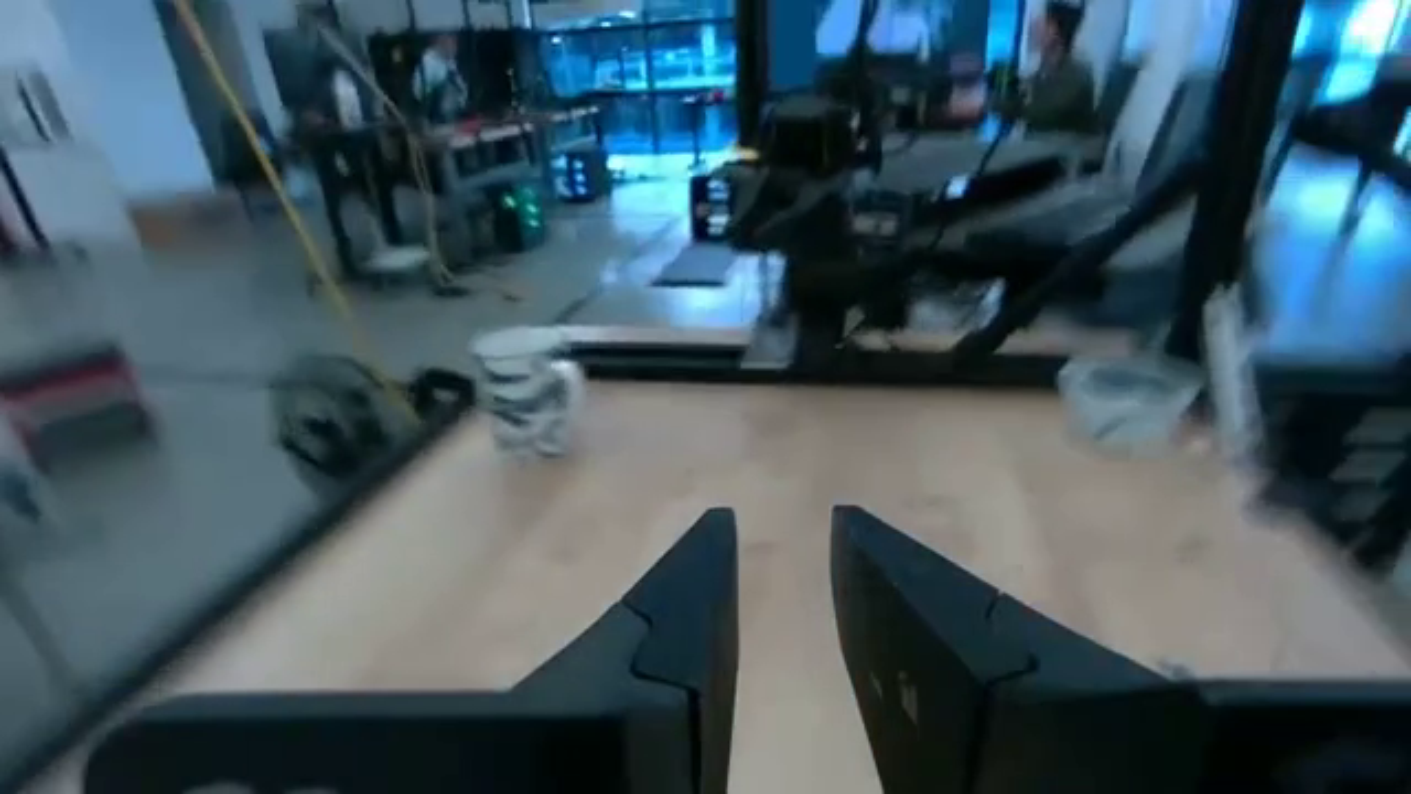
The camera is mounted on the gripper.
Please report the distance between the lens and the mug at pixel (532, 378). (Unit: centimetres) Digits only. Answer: 61.8
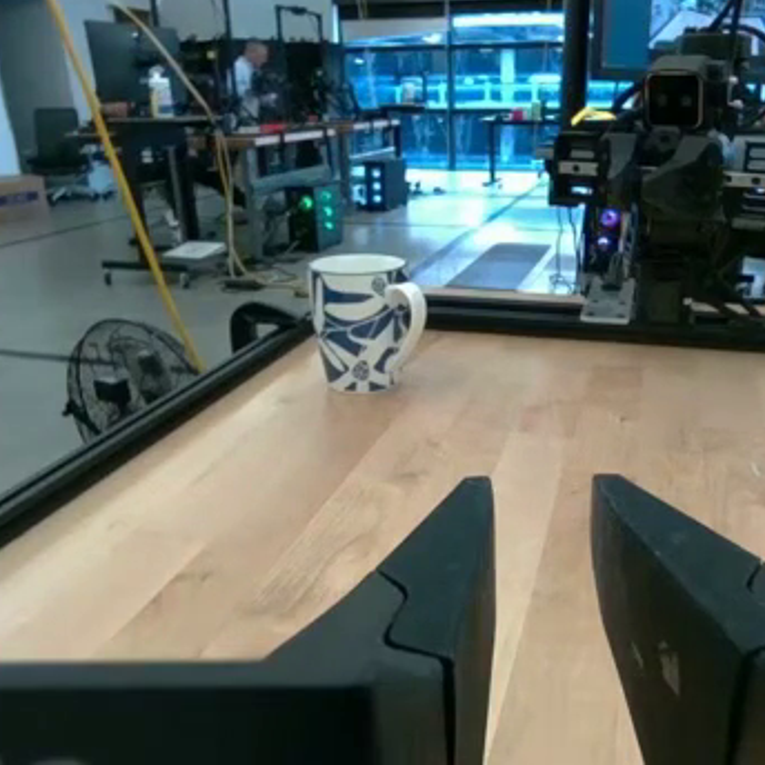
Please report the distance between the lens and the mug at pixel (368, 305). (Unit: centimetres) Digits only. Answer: 59.2
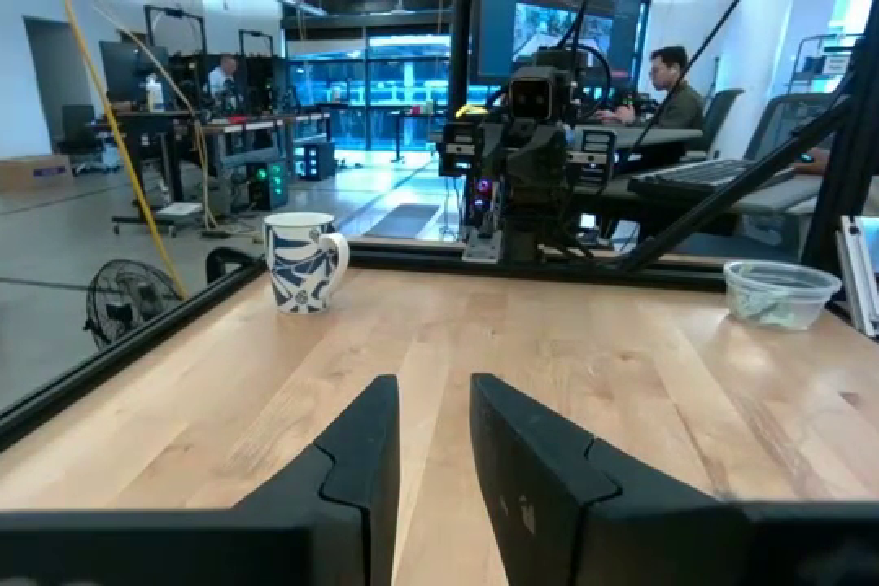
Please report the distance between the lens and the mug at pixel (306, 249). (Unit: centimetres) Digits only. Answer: 59.3
